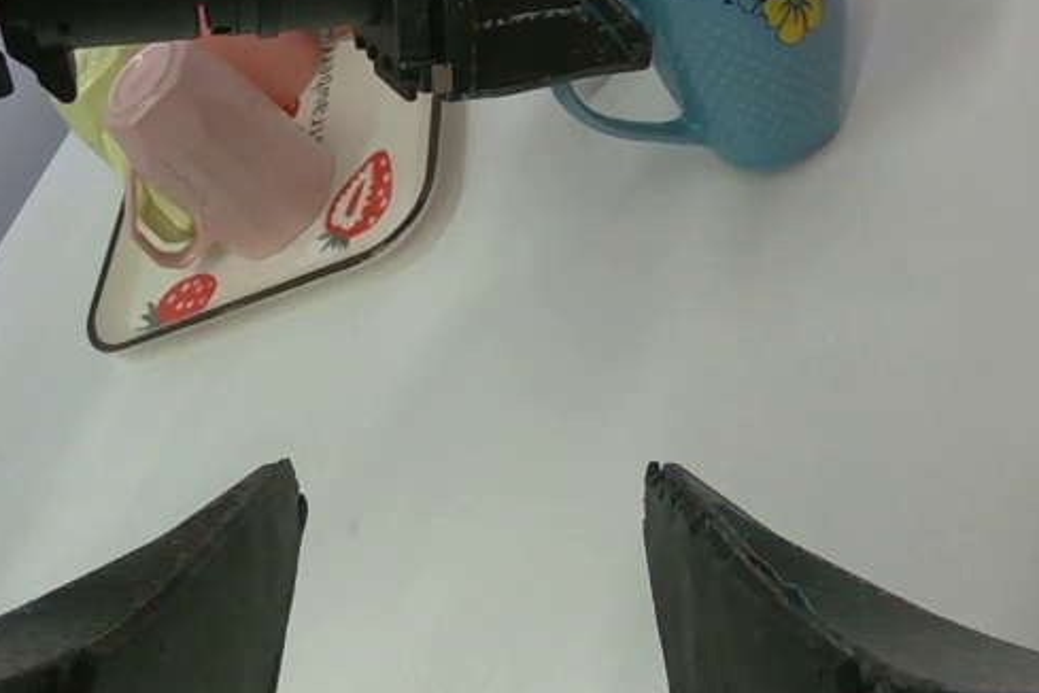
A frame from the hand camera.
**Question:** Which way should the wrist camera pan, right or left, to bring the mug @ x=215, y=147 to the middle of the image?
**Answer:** left

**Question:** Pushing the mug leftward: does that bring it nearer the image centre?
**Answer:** no

